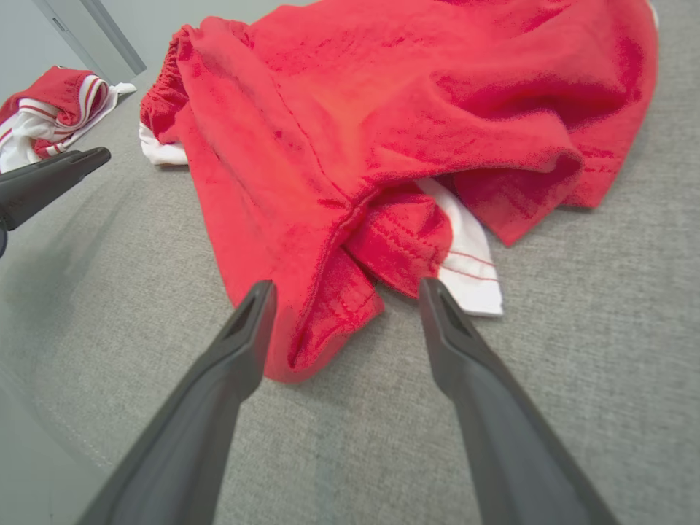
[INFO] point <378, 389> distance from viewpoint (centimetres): 12.4
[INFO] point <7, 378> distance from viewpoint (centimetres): 22.5
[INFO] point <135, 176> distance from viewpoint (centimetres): 27.4
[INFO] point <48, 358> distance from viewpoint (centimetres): 21.0
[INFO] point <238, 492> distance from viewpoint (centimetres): 12.6
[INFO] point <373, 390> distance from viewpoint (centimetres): 12.4
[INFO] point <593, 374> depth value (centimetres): 10.3
